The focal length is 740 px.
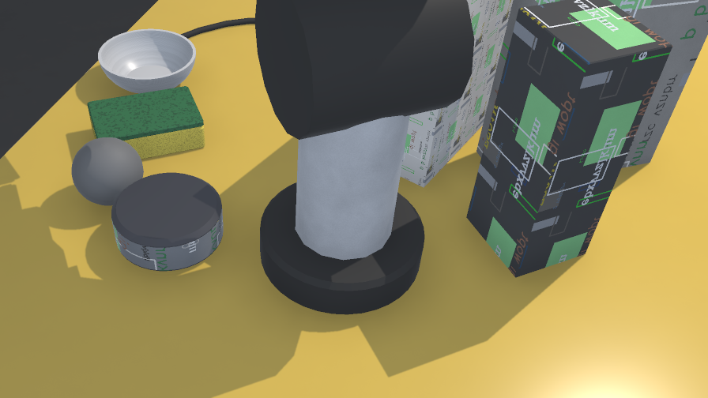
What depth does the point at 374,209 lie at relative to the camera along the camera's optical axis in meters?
0.524

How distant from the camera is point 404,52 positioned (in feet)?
1.411

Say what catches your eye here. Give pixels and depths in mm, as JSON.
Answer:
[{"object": "ball", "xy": [105, 169], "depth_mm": 585}, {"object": "can", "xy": [167, 221], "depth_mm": 565}, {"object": "bowl", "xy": [147, 59], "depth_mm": 778}, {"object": "sponge", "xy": [150, 121], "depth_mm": 662}]

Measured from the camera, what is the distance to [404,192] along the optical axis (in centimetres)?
66.5

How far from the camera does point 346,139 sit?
47.5cm

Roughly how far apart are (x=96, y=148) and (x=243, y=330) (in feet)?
0.634

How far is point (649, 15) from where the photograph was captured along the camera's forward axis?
0.591 m

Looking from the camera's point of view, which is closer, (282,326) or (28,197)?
(282,326)

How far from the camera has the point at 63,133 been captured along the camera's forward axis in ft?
2.261

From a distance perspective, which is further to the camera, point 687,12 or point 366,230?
point 687,12

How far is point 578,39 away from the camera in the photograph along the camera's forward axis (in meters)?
0.484

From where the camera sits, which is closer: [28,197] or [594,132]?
[594,132]

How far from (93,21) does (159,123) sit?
1593mm

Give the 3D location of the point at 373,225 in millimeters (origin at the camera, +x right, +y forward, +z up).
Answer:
(14, 535, -19)

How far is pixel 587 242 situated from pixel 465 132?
164 millimetres

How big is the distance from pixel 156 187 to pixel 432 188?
24.4 cm

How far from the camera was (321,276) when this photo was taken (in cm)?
53.6

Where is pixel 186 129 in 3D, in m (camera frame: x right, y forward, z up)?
(-0.151, 0.667, 0.063)
